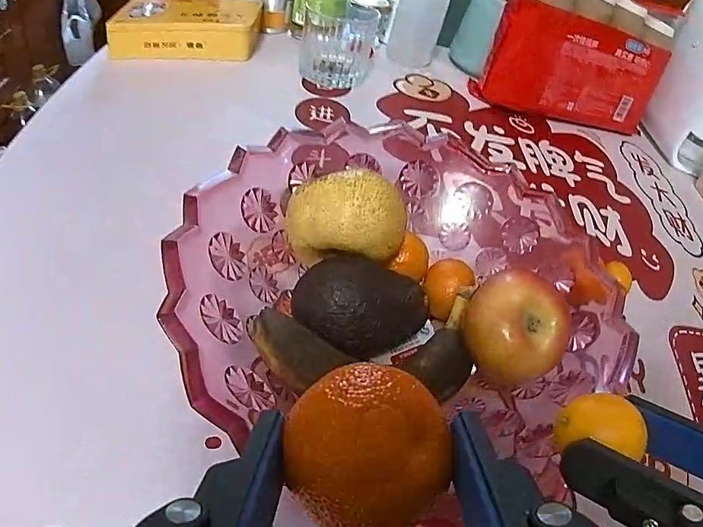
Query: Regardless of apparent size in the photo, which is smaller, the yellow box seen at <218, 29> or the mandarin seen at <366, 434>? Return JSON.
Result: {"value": "mandarin"}
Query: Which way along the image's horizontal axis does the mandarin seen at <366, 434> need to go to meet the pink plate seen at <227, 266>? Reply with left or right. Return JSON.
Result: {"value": "left"}
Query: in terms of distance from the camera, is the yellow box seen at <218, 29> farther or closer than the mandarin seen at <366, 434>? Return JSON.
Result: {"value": "farther"}
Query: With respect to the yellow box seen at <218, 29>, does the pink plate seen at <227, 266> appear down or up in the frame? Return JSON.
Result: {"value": "down"}
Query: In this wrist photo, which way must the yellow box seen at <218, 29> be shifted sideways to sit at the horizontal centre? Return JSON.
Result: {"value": "right"}
